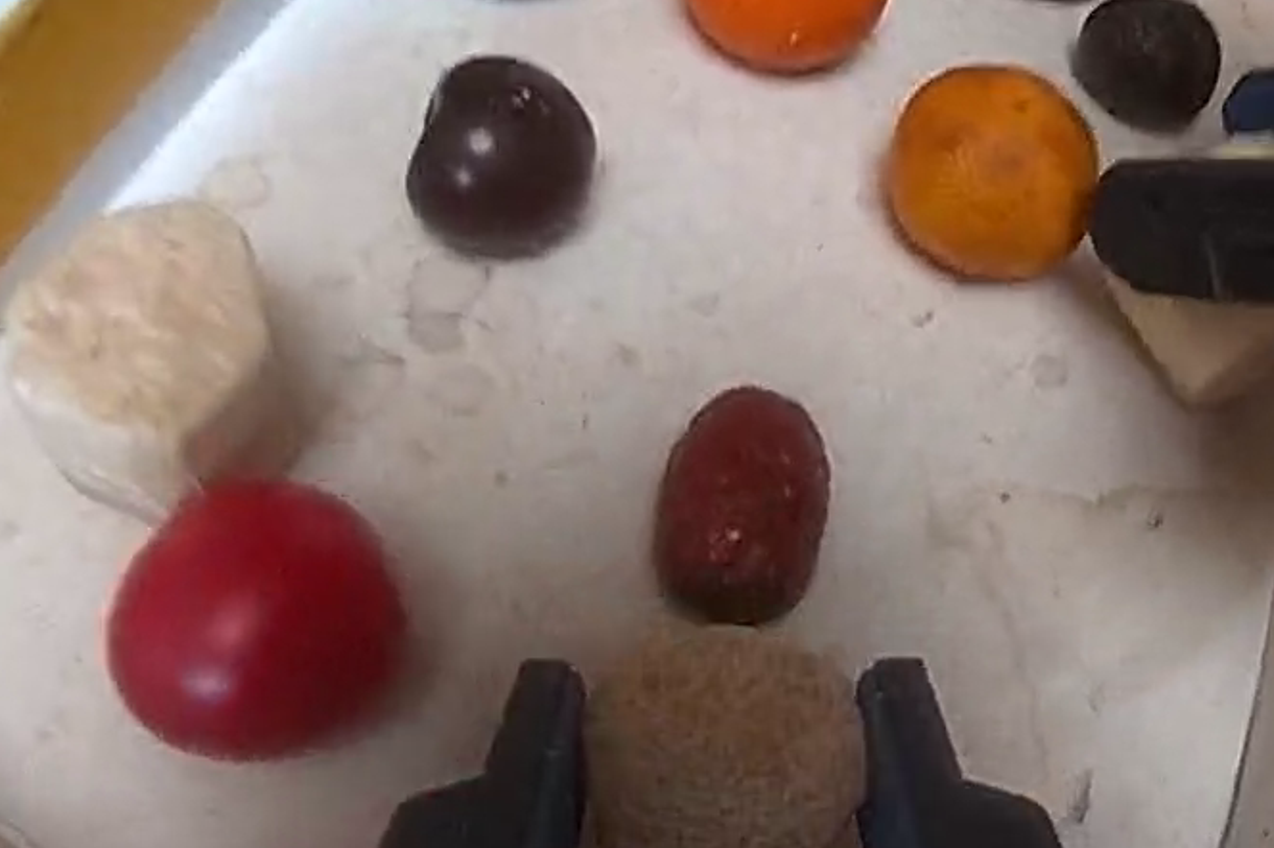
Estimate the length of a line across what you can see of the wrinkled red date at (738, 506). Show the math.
Real size ≈ 2.0 cm
Edge pixels: (659, 491), (825, 524)
Size in pixels = sqrt((825 - 659)^2 + (524 - 491)^2) = 169 px
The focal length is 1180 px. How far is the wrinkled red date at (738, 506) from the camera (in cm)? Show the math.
Depth = focal length * real size / size in pixels = 1180 * 2.0 / 169 = 14.0 cm
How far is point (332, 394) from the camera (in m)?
0.147
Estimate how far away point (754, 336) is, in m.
0.163
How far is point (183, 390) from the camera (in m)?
0.110
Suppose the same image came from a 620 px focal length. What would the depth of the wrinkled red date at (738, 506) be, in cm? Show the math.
Depth = focal length * real size / size in pixels = 620 * 2.0 / 169 = 7.3 cm
